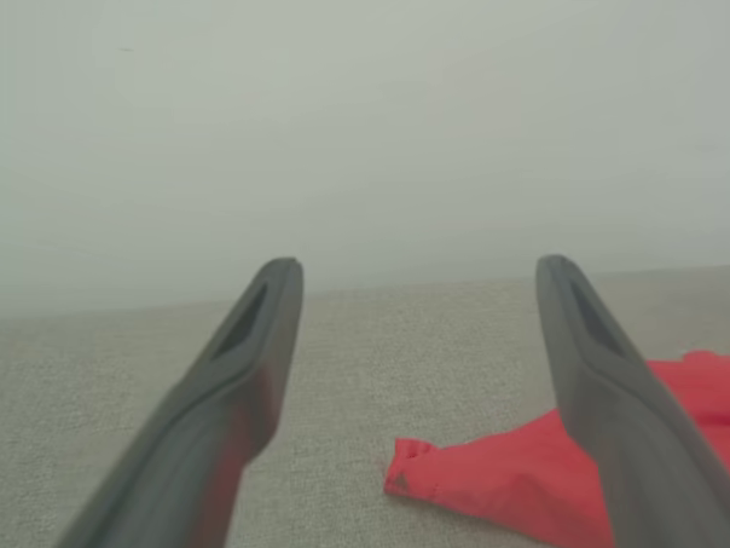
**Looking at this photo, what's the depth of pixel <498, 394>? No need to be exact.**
Approximately 346 mm.

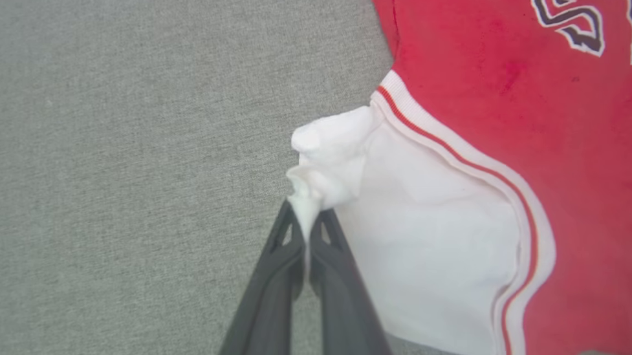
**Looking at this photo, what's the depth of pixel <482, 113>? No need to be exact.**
Approximately 162 mm.

